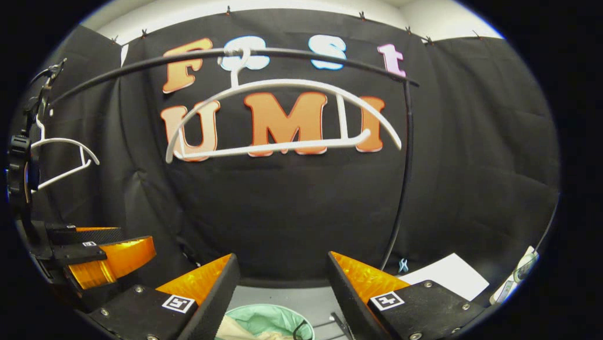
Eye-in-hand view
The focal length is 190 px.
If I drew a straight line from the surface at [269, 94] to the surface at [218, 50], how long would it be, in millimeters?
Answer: 689 mm
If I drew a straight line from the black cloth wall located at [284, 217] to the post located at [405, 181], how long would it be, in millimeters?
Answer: 690 mm
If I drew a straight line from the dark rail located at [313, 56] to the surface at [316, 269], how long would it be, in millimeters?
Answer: 1317 mm
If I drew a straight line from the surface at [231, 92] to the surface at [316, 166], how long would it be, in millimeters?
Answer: 745 mm
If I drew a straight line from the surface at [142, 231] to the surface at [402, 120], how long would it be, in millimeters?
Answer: 1702 mm
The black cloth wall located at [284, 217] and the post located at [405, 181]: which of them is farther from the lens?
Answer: the black cloth wall
